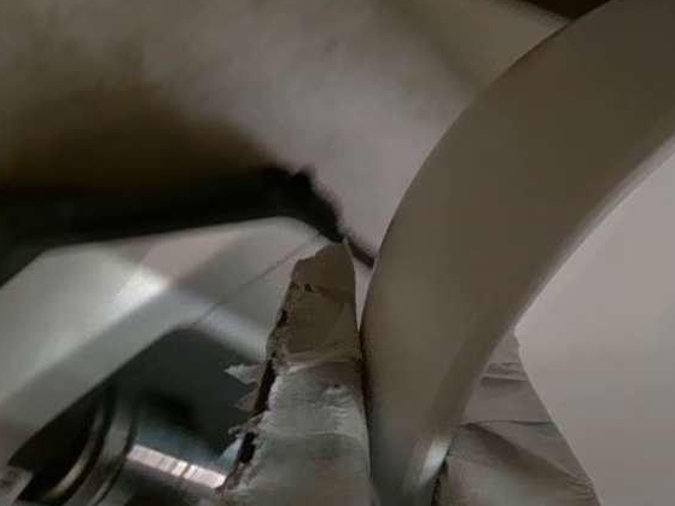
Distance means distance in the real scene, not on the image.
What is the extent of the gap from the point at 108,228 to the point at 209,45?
0.842ft

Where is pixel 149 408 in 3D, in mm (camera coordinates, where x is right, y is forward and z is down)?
(-141, 570, 116)

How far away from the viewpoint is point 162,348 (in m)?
0.487

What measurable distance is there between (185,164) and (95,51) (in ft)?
0.403

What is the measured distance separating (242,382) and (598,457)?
403 mm

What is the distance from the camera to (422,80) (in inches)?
29.35

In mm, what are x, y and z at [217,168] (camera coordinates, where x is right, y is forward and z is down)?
(-109, 714, -75)

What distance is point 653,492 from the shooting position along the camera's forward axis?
0.144 metres

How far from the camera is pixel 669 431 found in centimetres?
14.5

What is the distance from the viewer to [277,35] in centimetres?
67.7

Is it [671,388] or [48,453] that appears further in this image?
[48,453]

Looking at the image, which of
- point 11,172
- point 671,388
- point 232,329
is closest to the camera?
point 671,388

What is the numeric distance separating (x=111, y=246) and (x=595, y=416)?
359mm

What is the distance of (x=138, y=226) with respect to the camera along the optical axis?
462mm

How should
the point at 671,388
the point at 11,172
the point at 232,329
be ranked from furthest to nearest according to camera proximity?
the point at 11,172 → the point at 232,329 → the point at 671,388

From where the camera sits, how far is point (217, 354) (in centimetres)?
50.7

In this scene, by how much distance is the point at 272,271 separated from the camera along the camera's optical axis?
493 mm

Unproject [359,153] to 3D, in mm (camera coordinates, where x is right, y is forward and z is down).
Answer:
(20, 765, -93)

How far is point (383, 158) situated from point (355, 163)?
0.095 feet

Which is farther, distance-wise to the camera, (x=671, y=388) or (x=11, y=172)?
(x=11, y=172)

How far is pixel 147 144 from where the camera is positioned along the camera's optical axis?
67.5 cm
